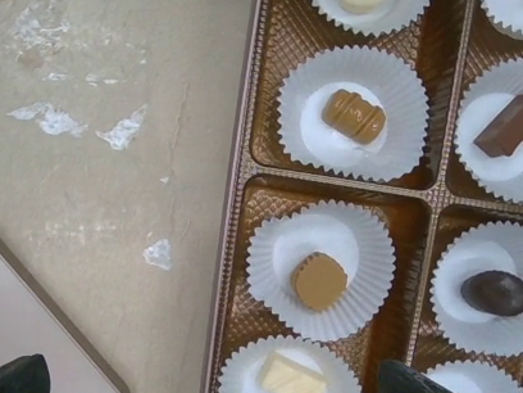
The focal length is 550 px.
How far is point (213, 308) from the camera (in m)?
0.261
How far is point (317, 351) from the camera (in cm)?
29.6
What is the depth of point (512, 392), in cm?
29.9
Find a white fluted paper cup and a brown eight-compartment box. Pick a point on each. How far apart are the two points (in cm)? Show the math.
White fluted paper cup: at (368, 71), depth: about 28.5 cm
Brown eight-compartment box: at (432, 204), depth: about 26.6 cm
Offset in the image plane: about 7.6 cm
Depth offset = 28.5 - 26.6 = 1.9 cm
Straight-line distance = sqrt(offset in the image plane^2 + depth offset^2) = sqrt(7.6^2 + 1.9^2) = 7.8 cm
